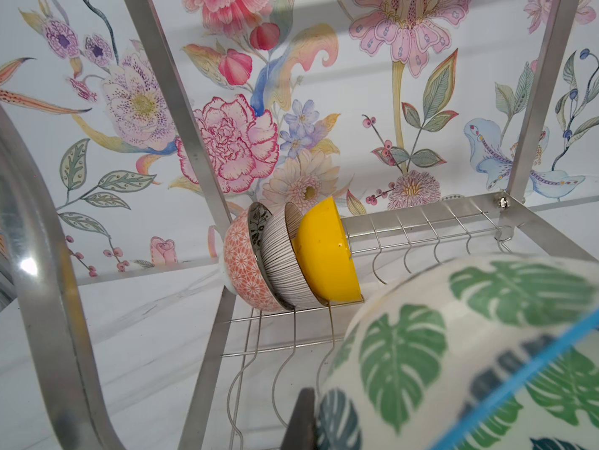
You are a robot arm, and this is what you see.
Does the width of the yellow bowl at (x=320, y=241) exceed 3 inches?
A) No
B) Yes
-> A)
